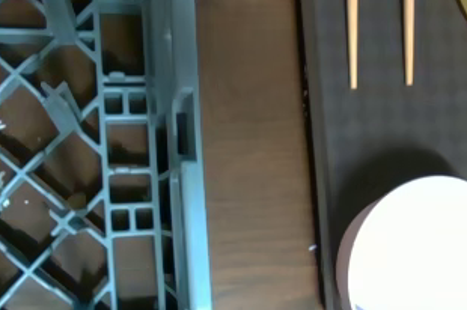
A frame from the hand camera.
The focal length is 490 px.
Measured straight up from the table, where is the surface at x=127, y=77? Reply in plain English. It's 0.6 in up.
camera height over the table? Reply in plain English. It's 12.0 in up.
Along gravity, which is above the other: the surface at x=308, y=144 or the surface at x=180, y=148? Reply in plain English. The surface at x=180, y=148 is higher.
